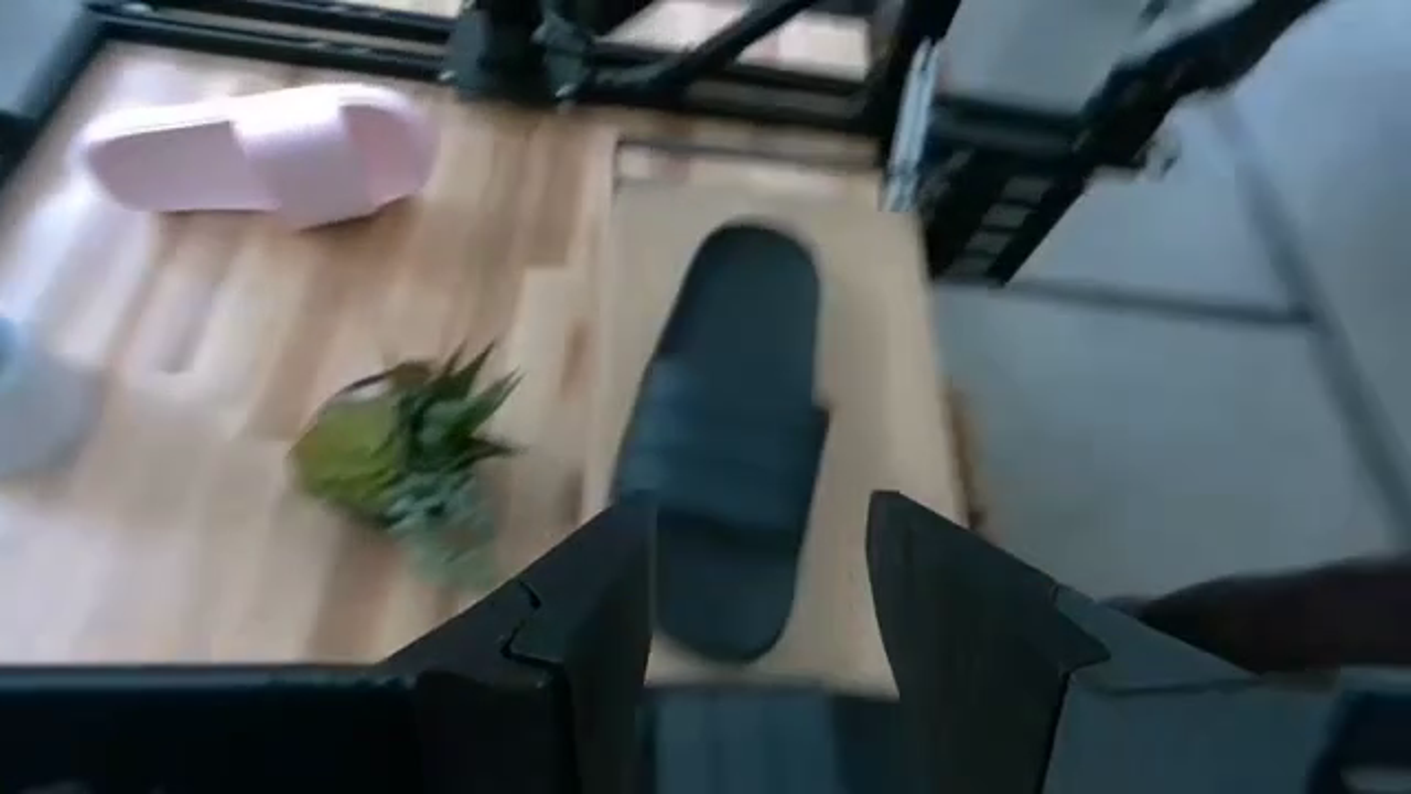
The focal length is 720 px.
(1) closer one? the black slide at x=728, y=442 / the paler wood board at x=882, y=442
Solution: the black slide
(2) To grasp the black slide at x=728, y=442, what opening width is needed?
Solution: 8.8 centimeters
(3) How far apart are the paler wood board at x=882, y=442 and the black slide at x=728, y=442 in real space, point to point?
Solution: 11.4 centimeters
